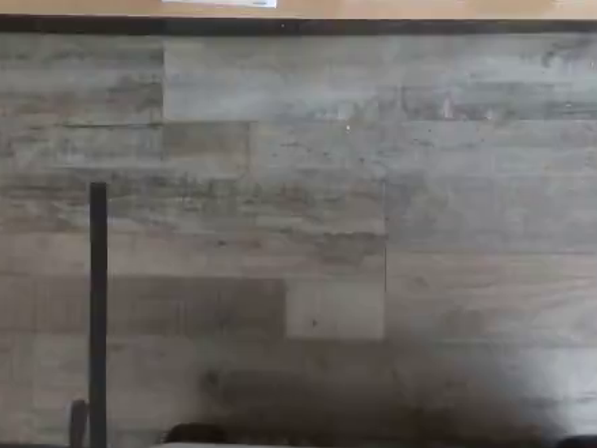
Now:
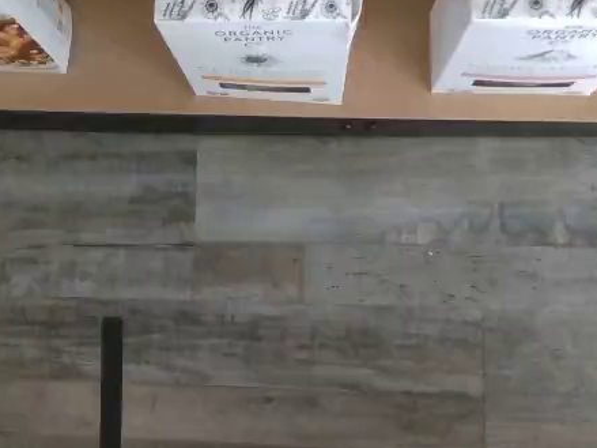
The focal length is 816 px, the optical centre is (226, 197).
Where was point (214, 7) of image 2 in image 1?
out of view
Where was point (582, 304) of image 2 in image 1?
[462, 164]
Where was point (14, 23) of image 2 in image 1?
out of view
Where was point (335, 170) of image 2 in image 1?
[274, 64]
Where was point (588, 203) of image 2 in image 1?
[469, 86]
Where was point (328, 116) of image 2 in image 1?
[265, 17]
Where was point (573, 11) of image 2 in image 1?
out of view
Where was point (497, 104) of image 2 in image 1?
[395, 5]
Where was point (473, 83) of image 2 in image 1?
out of view
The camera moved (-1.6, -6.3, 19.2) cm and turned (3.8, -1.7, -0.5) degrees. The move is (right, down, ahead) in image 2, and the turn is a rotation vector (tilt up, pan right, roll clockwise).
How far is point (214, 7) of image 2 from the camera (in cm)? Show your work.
In image 1: out of view, so can't triangulate
Depth by eye ~ 48.9 cm
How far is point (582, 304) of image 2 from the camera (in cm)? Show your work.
In image 1: (462, 164)
Lens distortion: small
Corrected for the turn = (462, 164) rotated by (-3.8, 1.7, 0.5) degrees = (488, 220)
Disparity in x = 488 - 582 = -94 px
Pixels from centre = 488 - 226 = 262 px
Depth = (focal length * move right - pixels from centre * move ahead) / disparity = (816 * (-1.6) - 262 * 19.2) / (-94) = (-1305.6 - 5030.4) / (-94) = -6336 / (-94) = 67.4 cm
